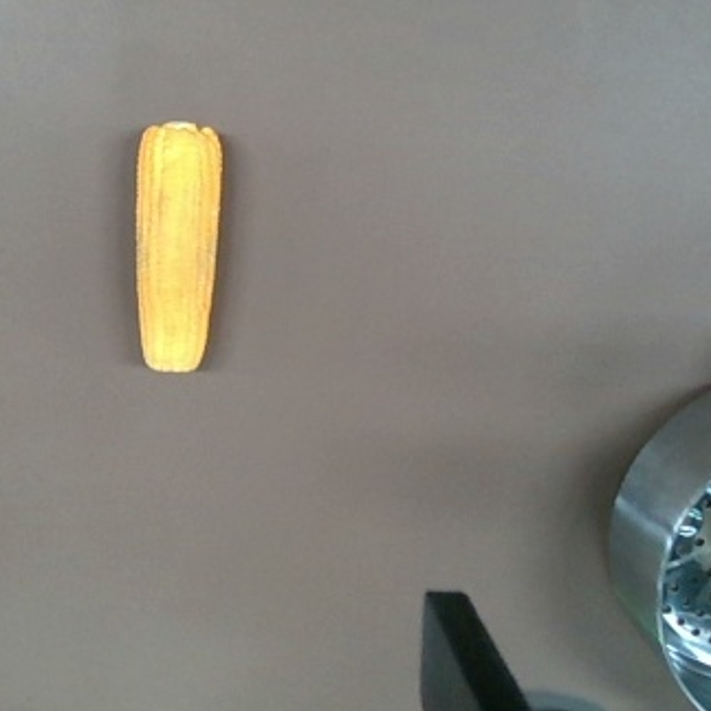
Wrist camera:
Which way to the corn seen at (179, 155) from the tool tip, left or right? left
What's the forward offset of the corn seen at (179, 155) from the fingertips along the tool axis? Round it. about 0.35 m
